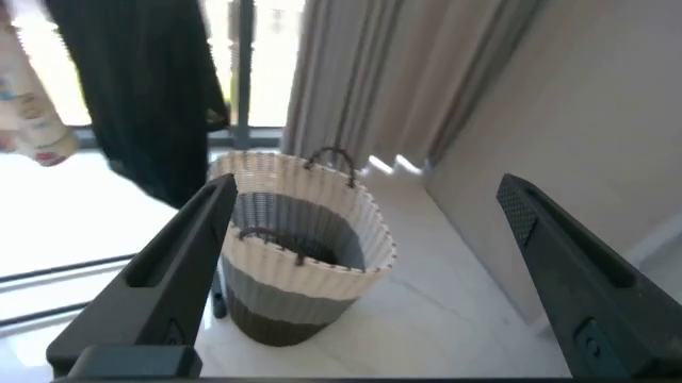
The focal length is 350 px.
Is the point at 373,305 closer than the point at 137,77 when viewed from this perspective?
No

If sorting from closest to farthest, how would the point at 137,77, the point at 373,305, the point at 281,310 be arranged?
the point at 137,77 < the point at 281,310 < the point at 373,305

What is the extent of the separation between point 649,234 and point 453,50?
0.952 m

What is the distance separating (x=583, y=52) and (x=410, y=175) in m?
0.871

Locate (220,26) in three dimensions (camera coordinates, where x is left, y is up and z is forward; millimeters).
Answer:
(438, 615, 1264)

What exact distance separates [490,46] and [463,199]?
2.205 ft

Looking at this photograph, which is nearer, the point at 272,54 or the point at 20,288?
the point at 20,288

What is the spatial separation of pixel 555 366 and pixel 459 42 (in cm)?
129.4

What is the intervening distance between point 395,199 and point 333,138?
420 millimetres

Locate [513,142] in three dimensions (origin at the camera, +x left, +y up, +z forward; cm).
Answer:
(-70.9, 20.3, 138.8)

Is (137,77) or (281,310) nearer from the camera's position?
(137,77)

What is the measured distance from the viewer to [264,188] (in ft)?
3.343

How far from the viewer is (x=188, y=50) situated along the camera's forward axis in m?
0.549

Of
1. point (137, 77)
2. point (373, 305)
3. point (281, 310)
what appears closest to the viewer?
point (137, 77)

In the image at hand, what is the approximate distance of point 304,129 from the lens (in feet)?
4.672

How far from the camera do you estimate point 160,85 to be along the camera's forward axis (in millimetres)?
565

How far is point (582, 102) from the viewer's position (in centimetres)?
116.2

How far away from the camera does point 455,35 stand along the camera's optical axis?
1.395m

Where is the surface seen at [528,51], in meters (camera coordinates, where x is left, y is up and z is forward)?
(-0.749, 0.555, 1.345)

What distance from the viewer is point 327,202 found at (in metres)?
1.018

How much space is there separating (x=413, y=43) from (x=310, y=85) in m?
0.453

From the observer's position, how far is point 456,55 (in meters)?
1.468

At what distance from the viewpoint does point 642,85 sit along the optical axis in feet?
3.337
